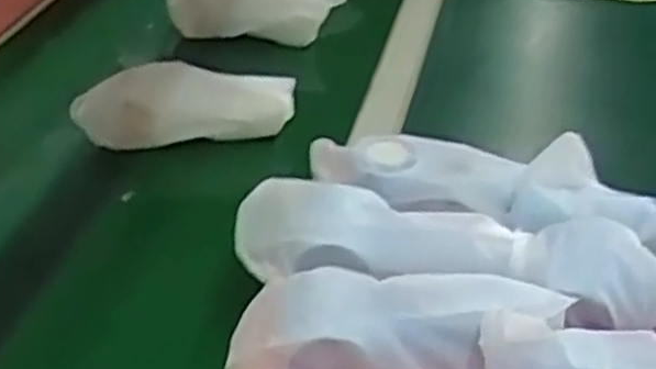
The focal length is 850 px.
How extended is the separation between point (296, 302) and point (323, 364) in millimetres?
43

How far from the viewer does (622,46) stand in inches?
45.89

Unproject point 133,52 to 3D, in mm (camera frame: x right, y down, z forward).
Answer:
(-265, -181, 1143)

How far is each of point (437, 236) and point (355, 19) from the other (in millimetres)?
525

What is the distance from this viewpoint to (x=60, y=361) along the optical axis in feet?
2.302

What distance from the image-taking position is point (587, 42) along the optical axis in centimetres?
113.4

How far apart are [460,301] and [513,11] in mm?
677

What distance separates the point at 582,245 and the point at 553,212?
0.151 ft

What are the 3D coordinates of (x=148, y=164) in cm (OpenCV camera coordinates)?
(-16.3, -1.8, 76.3)

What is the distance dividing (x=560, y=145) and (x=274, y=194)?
21.5 cm

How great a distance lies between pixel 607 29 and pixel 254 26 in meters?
0.495

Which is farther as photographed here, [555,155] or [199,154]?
[199,154]

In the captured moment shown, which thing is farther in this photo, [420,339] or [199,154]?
[199,154]

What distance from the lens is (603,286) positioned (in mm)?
525

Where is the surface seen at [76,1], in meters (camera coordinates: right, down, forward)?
(-0.317, -0.231, 1.055)

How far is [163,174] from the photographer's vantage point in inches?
30.50

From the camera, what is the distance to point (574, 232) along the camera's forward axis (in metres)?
0.556

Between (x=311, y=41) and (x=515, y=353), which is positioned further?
(x=311, y=41)

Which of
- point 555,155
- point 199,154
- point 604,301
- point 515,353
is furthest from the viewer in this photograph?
point 199,154

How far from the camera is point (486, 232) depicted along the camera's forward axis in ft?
1.822

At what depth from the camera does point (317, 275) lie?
20.64 inches

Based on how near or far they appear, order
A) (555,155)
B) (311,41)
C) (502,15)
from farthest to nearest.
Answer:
(502,15) > (311,41) > (555,155)

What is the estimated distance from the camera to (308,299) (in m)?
0.514
